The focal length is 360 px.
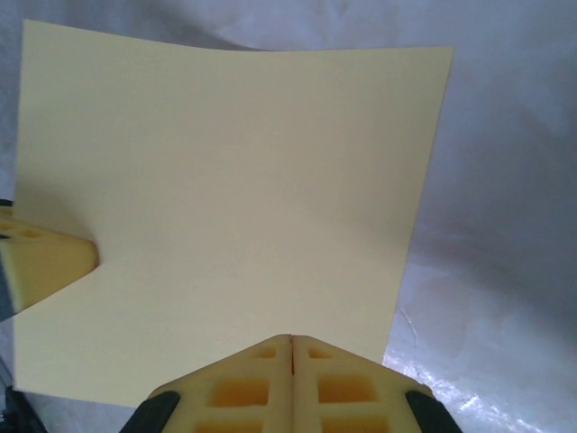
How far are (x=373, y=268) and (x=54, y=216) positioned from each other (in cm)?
16.2

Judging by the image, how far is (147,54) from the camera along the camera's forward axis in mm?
171

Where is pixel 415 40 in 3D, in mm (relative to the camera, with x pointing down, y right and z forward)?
(-60, 42, 116)

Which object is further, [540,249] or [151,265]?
[151,265]

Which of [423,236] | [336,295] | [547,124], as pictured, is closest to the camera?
[547,124]

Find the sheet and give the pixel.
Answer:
[233, 180]

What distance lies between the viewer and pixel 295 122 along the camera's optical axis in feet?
0.49

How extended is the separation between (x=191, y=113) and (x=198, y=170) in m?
0.03

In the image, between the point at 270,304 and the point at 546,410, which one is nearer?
the point at 546,410

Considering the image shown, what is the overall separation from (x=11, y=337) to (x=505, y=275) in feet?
1.84

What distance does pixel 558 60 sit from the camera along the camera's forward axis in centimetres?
9.4

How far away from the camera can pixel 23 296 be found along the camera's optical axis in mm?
159

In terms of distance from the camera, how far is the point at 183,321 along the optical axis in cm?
18.6

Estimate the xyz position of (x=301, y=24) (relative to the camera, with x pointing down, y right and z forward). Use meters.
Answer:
(-0.079, 0.005, 0.143)

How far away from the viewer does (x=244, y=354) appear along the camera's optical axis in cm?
7.9

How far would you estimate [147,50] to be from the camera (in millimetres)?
171

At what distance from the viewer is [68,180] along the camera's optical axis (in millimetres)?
179

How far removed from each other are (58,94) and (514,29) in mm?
194
